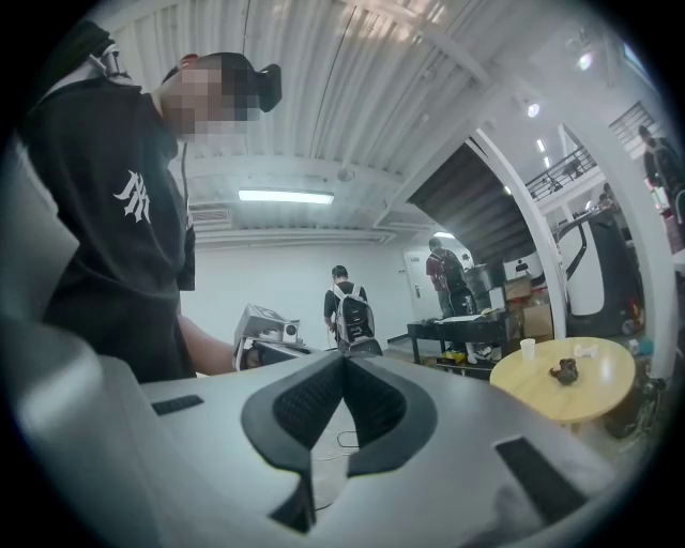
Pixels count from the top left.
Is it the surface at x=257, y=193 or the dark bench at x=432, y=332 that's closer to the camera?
the dark bench at x=432, y=332

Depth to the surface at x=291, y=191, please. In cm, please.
181.7 cm

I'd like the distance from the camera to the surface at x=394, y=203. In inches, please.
96.5 in

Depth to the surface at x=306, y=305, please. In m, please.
2.877 m

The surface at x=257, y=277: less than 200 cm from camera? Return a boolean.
false

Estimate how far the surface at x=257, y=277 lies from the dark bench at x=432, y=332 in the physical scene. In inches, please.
109.5 in

